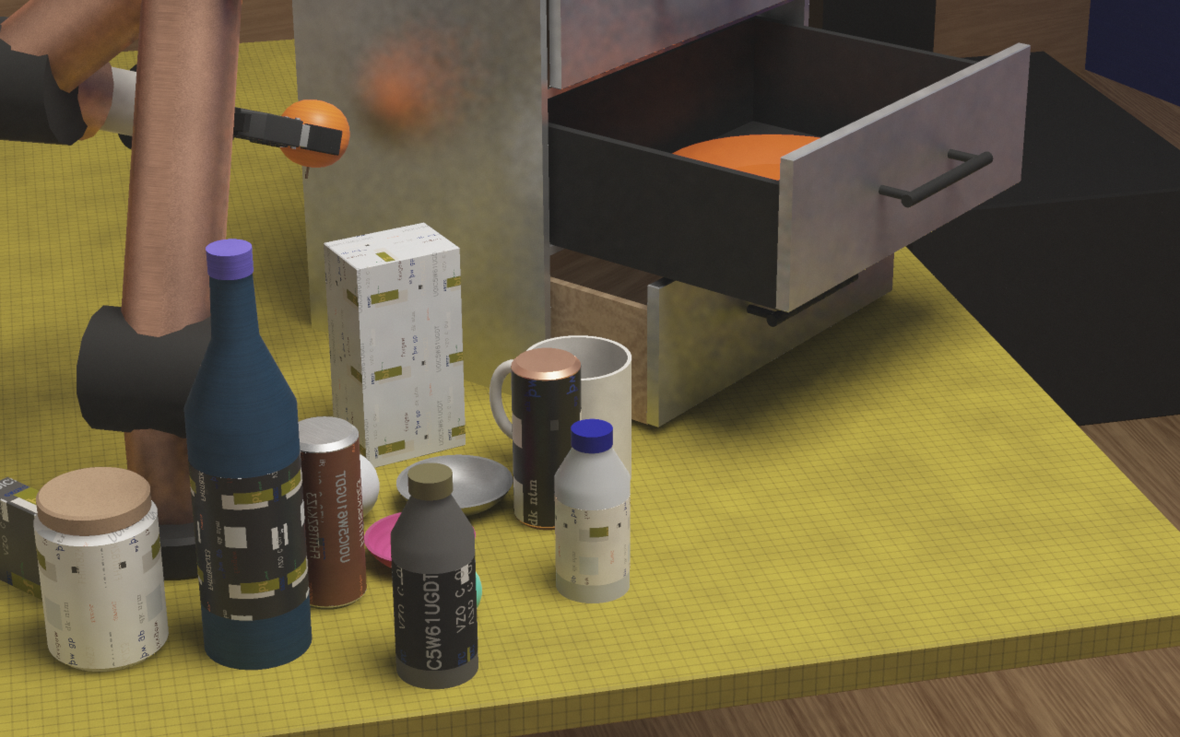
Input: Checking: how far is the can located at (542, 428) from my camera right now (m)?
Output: approx. 1.80m
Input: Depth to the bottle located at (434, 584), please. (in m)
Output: approx. 1.60m
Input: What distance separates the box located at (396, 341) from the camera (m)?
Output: approx. 1.91m
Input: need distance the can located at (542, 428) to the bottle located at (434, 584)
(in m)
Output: approx. 0.23m
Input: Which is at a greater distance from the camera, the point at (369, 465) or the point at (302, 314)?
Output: the point at (302, 314)
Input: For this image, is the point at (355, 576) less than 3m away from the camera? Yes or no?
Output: yes
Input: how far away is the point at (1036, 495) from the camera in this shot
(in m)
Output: approx. 1.89m
